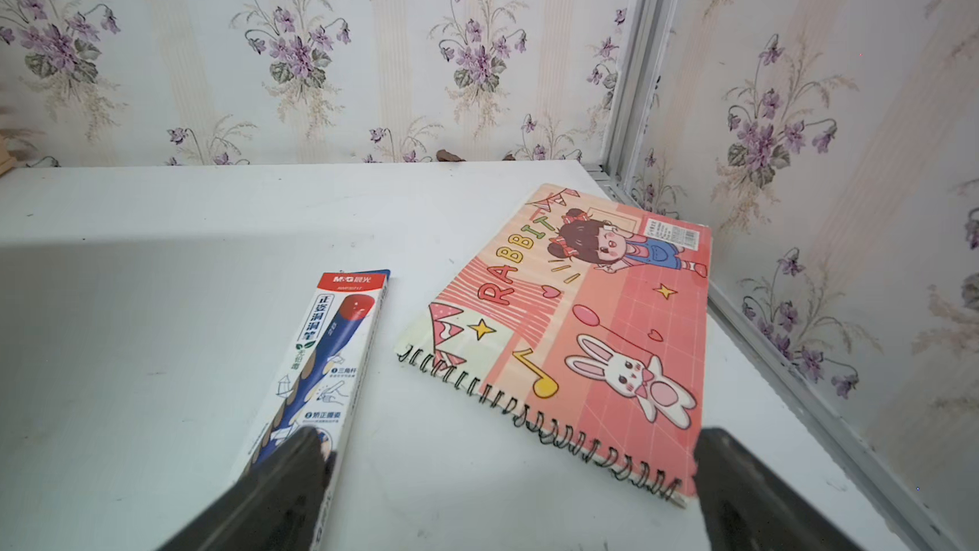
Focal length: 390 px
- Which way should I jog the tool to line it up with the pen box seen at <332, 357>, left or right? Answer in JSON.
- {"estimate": "left"}
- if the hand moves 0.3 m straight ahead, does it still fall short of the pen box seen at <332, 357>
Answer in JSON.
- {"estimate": false}
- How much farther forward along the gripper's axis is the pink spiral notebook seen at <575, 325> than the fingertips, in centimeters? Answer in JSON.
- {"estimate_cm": 16.3}
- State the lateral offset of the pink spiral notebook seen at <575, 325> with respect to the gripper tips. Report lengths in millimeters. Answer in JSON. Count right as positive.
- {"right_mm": 52}
